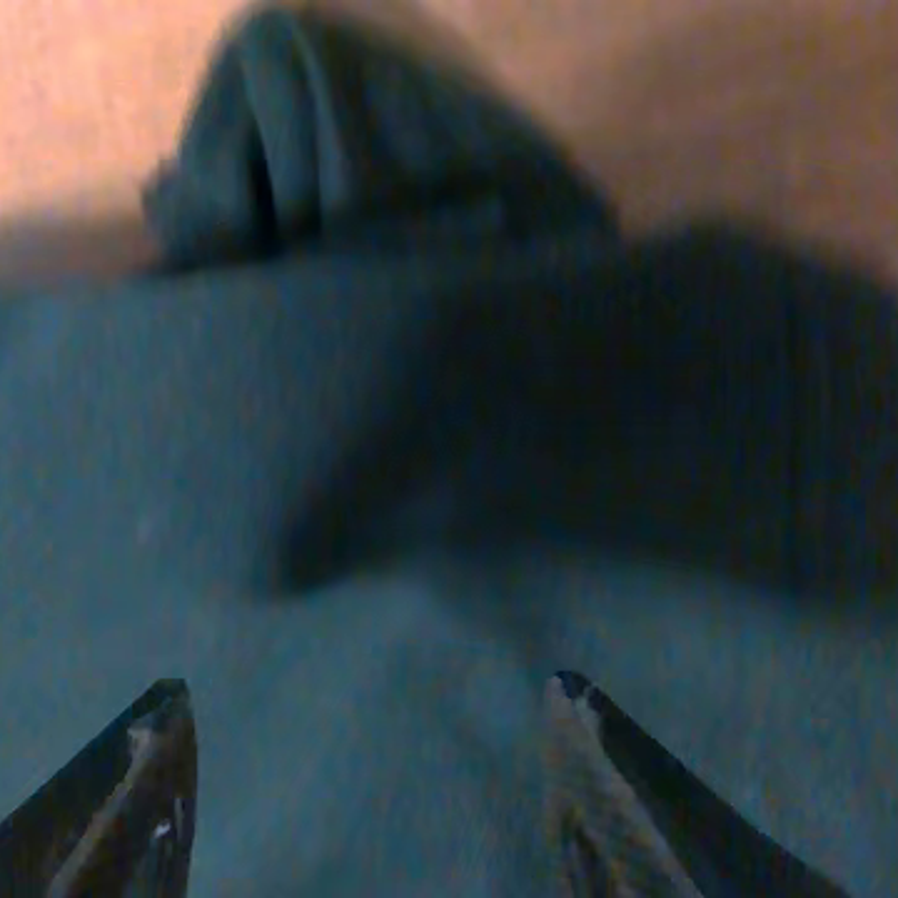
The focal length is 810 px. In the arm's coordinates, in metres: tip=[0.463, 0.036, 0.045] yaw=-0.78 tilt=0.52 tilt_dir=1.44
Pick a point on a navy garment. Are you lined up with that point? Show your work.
Navy garment: pixel (447, 447)
Where the gripper would land: (466, 631)
Offset right in the picture ≈ -0.003 m
Offset up in the picture ≈ 0.034 m
Picture right, in the arm's axes = (cos(yaw), sin(yaw)) = (cos(-0.78), sin(-0.78)) = (0.711, -0.703)
Picture up, in the arm's axes = (-sin(yaw), cos(yaw)) = (0.703, 0.711)
Move = offset right × picture right + offset up × picture up = -0.003 × (0.711, -0.703) + 0.034 × (0.703, 0.711) = (0.022, 0.026) m
New position = tip + move = (0.463, 0.036) + (0.022, 0.026) = (0.485, 0.062) m
Distance to move = √(0.022² + 0.026²) = 0.034 m
Lined up (within 0.02 m)? 0.034 ≥ 0.02, so no
